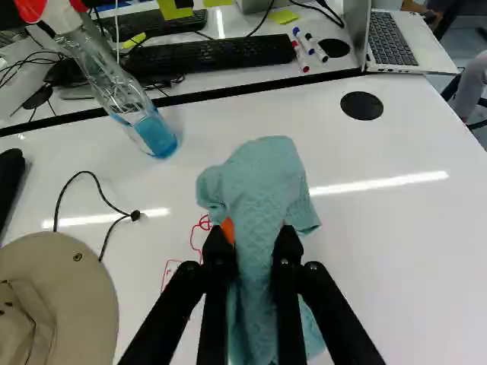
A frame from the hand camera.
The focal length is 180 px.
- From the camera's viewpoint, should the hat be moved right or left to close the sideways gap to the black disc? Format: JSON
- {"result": "right"}
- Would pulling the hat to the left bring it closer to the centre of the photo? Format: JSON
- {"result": "no"}
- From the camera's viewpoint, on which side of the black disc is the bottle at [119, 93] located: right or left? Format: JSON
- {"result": "left"}
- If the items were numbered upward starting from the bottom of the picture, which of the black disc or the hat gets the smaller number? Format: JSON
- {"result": "the hat"}
